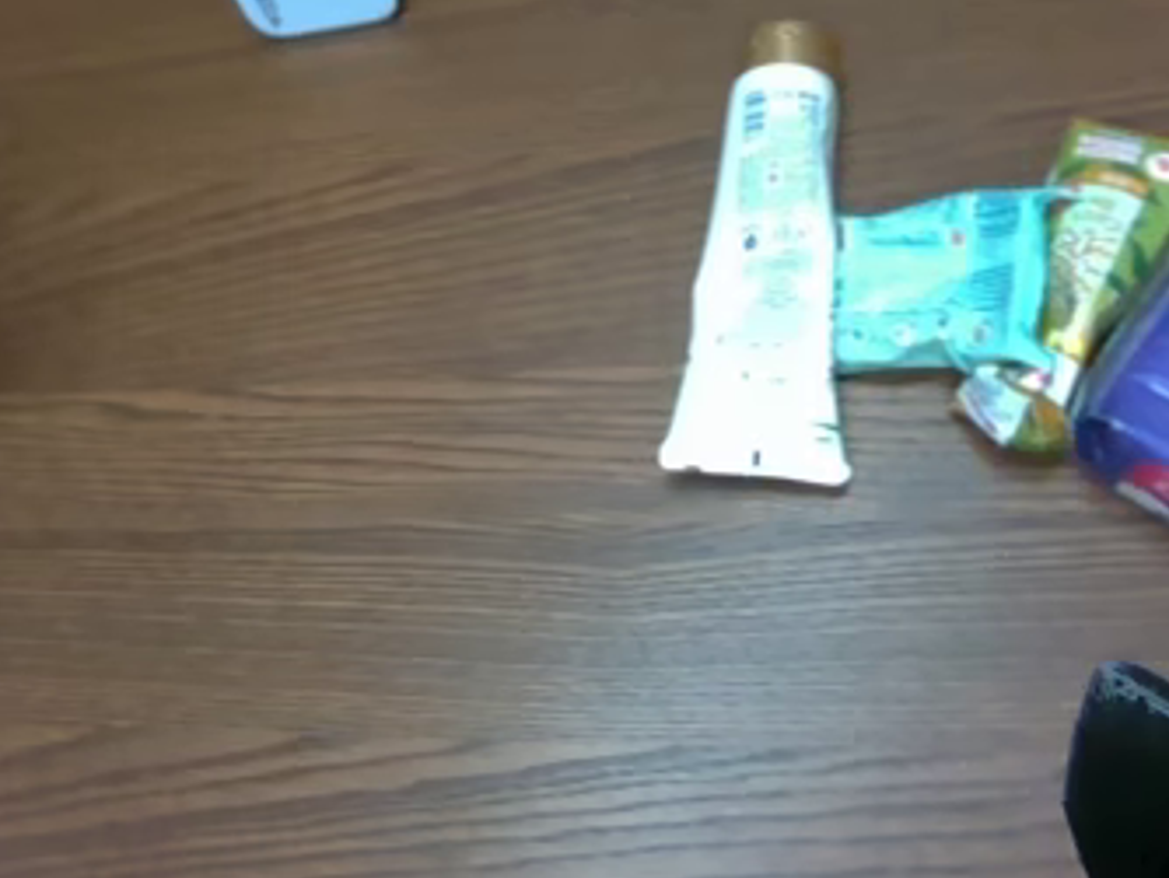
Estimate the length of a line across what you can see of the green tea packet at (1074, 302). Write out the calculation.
True span ~ 13.6 cm
Endpoints: (1014, 447), (1144, 137)
Span in the image = sqrt((1144 - 1014)**2 + (447 - 137)**2) = 336 px
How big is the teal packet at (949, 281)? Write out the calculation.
True span ~ 8.1 cm
Endpoints: (838, 281), (1044, 281)
Span in the image = 1044 - 838 = 206 px
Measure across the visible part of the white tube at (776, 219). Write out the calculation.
True span ~ 20.9 cm
Endpoints: (752, 478), (796, 22)
Span in the image = sqrt((796 - 752)**2 + (478 - 22)**2) = 458 px
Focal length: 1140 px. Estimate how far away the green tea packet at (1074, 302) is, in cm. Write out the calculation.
Depth = focal length * true span / span in the image = 1140 * 13.6 / 336 = 46.1 cm
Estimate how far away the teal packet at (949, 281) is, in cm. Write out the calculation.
Depth = focal length * true span / span in the image = 1140 * 8.1 / 206 = 44.8 cm
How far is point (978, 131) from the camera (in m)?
0.527
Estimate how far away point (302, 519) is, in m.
0.535
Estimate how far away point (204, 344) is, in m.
0.587
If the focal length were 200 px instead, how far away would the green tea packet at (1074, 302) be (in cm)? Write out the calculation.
Depth = focal length * true span / span in the image = 200 * 13.6 / 336 = 8.1 cm
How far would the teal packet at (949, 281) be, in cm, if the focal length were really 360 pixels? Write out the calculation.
Depth = focal length * true span / span in the image = 360 * 8.1 / 206 = 14.2 cm
